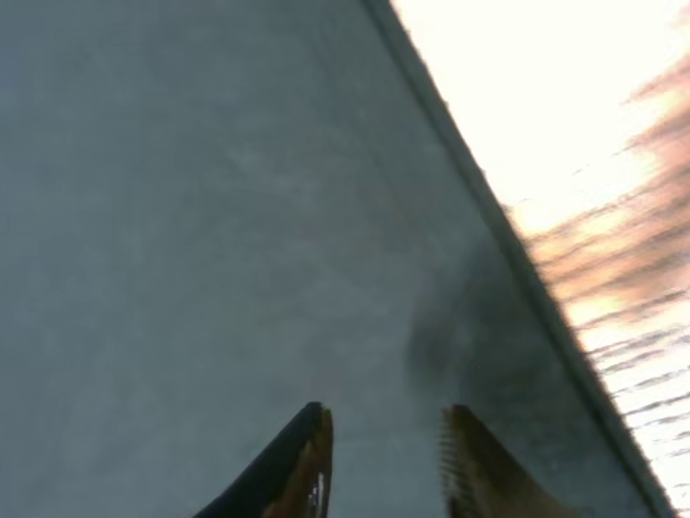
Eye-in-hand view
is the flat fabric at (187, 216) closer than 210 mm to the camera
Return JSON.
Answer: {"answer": true}
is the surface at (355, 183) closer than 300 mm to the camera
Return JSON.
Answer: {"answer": true}
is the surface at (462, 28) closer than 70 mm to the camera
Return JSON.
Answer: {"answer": false}
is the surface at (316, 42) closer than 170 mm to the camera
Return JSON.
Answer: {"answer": true}
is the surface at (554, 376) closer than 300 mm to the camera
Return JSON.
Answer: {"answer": true}
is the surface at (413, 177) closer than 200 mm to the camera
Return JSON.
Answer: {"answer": true}
